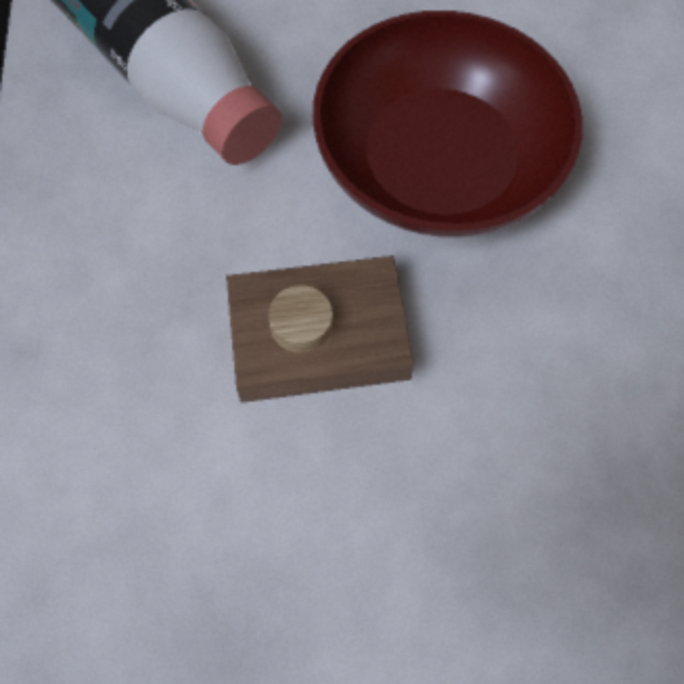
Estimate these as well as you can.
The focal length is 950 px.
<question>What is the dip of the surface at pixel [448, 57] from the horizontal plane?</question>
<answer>44°</answer>
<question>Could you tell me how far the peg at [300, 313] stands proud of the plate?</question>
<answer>0.009 metres</answer>
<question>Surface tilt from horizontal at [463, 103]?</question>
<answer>1°</answer>
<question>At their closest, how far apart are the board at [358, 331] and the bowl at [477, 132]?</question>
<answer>0.011 metres</answer>
